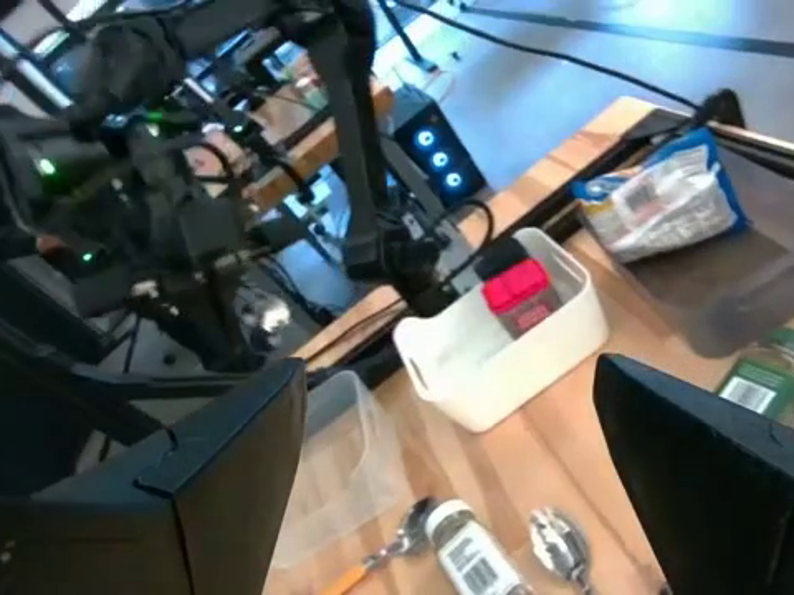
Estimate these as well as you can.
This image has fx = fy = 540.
Within the frame, could more equal-width items be lined up side by side to the left of the green spice jar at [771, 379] than to its right?
=> yes
If every pixel's x were replaced by width minus x, which side would the green spice jar land on, right or left?
=> left
